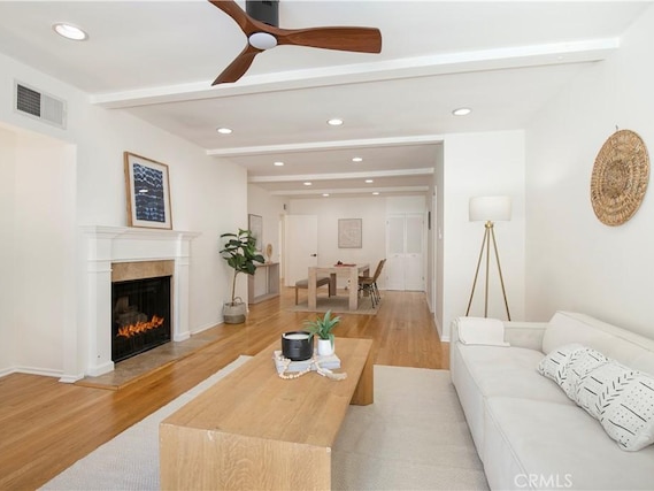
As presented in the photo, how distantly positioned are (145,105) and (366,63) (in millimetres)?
2042

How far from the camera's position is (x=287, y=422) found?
1.35m

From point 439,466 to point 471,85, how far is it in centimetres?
266

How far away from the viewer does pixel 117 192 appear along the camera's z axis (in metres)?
3.40

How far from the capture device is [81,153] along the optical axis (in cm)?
301

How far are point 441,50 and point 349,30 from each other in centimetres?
98

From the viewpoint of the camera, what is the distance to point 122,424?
88.1 inches

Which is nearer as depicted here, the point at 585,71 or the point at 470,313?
the point at 585,71

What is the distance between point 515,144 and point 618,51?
1798 millimetres

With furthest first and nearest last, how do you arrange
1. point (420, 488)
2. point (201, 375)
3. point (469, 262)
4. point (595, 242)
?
point (469, 262)
point (201, 375)
point (595, 242)
point (420, 488)

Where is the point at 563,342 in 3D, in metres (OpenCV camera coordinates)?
(1.41, 0.57, 2.11)

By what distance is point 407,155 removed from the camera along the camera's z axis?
5045 millimetres

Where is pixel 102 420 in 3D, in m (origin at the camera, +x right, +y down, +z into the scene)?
(-1.46, 1.13, 2.29)

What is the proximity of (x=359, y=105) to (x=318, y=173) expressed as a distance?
3.04m

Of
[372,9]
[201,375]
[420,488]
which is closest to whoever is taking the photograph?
[420,488]

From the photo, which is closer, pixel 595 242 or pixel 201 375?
pixel 595 242

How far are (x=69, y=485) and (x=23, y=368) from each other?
7.03 feet

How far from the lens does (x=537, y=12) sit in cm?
193

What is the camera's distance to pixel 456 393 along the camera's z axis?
264cm

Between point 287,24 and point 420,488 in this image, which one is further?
point 287,24

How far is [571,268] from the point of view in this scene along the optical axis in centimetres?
273

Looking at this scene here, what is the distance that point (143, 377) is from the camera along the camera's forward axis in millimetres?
3025

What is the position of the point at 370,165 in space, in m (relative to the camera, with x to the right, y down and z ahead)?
(0.70, -1.29, 5.65)
